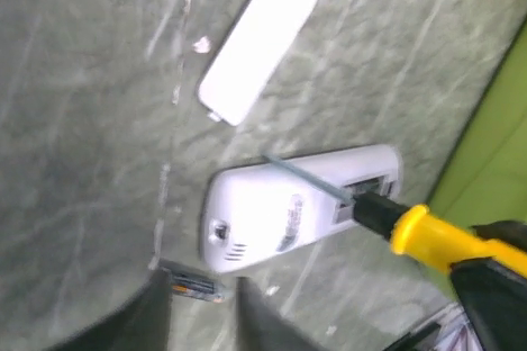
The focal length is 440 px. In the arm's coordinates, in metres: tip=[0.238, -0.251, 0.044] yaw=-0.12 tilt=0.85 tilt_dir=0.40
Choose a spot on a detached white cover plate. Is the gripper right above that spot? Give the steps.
Detached white cover plate: at (279, 10)
Spot straight below the gripper: (144, 246)
Error right in the image ≈ 0.058 m
Error up in the image ≈ 0.081 m
Image right, in the arm's axes = (cos(yaw), sin(yaw)) = (cos(-0.12), sin(-0.12)) = (0.993, -0.120)
Image up, in the arm's axes = (-sin(yaw), cos(yaw)) = (0.120, 0.993)
Move = error right × image right + error up × image up = 0.058 × (0.993, -0.120) + 0.081 × (0.120, 0.993) = (0.067, 0.073) m
Goal = tip + move = (0.238, -0.251) + (0.067, 0.073) = (0.305, -0.178) m
Distance to move = √(0.067² + 0.073²) = 0.099 m
Lined up (within 0.02 m)? 0.099 ≥ 0.02, so no
